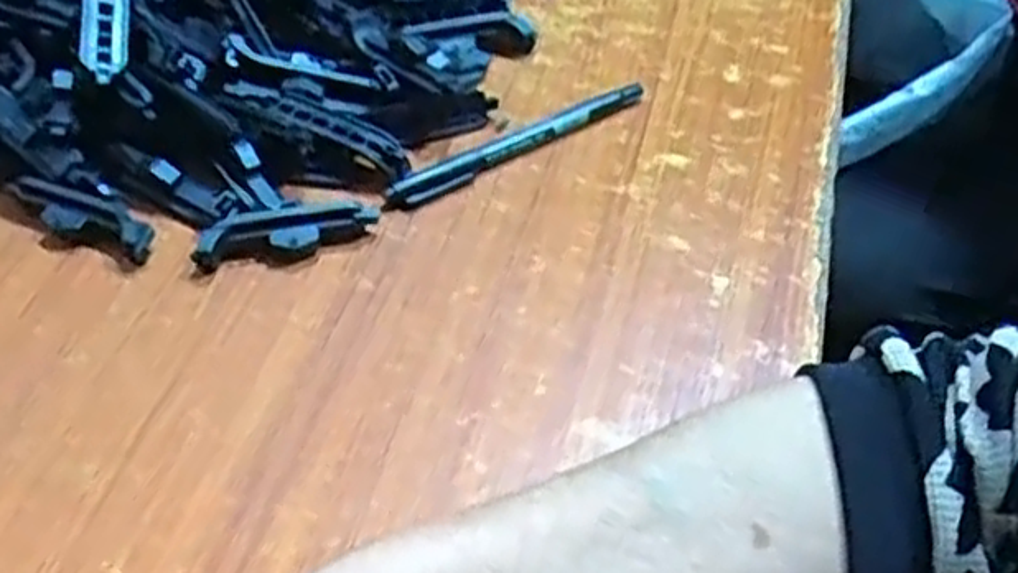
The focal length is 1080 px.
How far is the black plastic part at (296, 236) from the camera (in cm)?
45.2
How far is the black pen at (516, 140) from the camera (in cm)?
49.2
